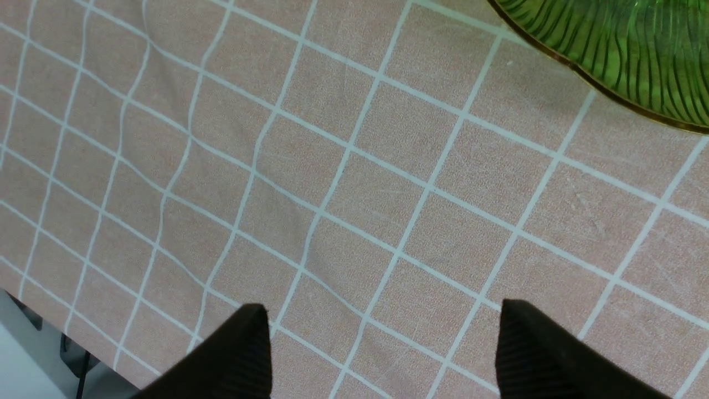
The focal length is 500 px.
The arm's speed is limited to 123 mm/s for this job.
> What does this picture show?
Two dark gripper fingers are above a pinkish cloth with a pale grid pattern, with part of a ribbed green glass dish at the top right.
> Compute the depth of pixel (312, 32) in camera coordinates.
268 mm.
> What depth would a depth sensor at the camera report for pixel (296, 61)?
273 mm.
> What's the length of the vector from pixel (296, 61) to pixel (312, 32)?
18 mm.
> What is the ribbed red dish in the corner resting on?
The ribbed dish is green, not red, and it rests on a checked cloth.
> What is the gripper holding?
Nothing; it's empty.
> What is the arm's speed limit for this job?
The arm's speed limit is 123 mm/s.
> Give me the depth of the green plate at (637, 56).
210 mm.
